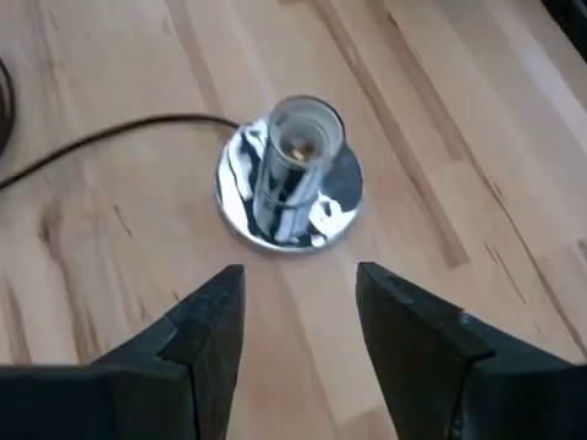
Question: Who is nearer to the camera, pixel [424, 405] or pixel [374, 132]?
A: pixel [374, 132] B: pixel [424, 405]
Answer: B

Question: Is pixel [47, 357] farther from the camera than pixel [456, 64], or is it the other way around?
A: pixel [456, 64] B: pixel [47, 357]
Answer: A

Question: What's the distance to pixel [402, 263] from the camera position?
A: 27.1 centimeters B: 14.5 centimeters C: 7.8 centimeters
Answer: A

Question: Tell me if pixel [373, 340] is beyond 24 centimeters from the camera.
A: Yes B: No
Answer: B

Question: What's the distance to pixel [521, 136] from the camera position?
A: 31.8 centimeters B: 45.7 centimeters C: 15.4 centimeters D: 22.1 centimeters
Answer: A

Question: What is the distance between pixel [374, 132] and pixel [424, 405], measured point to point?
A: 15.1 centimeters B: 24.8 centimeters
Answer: B

